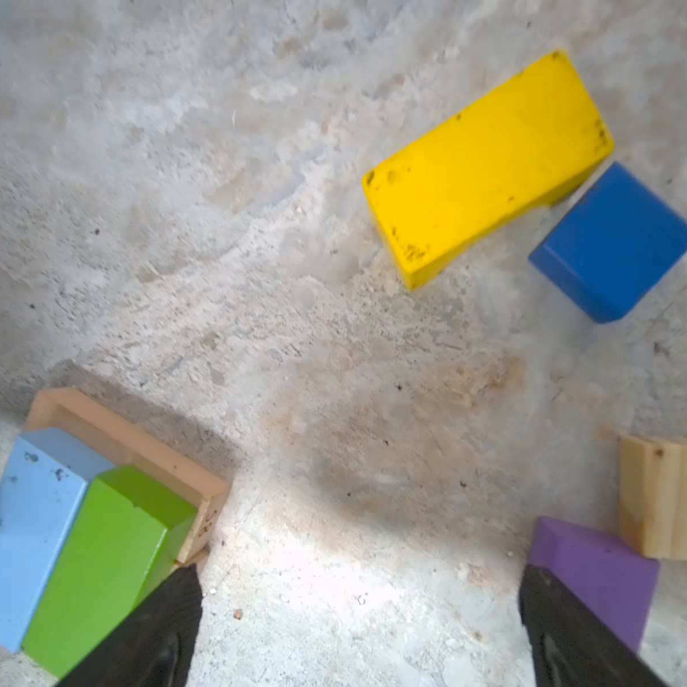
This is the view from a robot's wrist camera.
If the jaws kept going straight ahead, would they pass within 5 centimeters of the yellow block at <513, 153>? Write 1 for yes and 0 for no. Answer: 0
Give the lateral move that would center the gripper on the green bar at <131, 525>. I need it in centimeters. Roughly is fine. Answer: 7 centimeters left.
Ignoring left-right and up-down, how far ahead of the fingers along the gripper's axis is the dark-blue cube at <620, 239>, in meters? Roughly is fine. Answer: About 0.05 meters.
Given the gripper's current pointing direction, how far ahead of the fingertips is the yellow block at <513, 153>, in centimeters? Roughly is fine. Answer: About 5 centimeters.
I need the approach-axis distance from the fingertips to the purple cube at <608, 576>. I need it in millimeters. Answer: About 10 millimeters.
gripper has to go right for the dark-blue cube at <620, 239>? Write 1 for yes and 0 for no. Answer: 1
